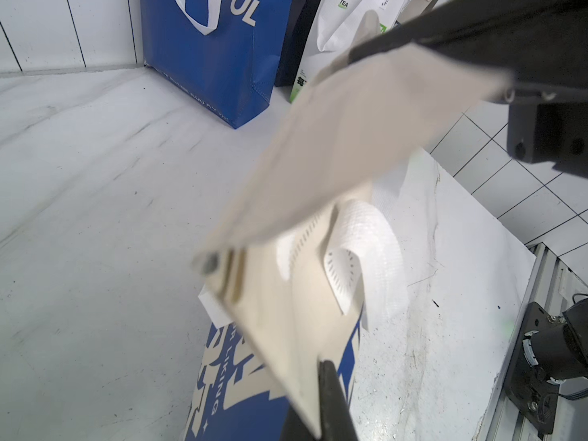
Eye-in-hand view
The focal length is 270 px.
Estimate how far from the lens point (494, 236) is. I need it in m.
0.515 m
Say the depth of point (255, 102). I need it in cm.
45.4 cm
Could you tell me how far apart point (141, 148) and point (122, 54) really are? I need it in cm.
17.6 cm
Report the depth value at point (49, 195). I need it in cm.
28.2 cm
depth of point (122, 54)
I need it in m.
0.416 m
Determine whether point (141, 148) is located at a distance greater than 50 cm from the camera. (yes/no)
No
